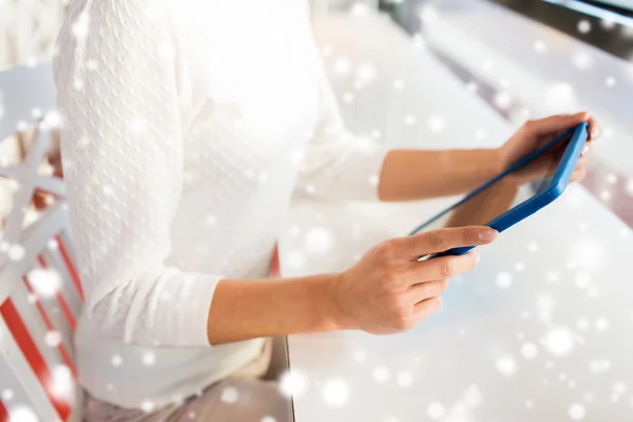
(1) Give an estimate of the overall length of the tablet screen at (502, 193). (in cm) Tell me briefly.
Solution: I'd put the tablet screen at (502, 193) at 19.8 cm.
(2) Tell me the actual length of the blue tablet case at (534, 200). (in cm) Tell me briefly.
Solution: I'd say 17.4 cm.
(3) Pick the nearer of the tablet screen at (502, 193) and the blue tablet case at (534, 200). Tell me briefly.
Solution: The blue tablet case, by the look of it.
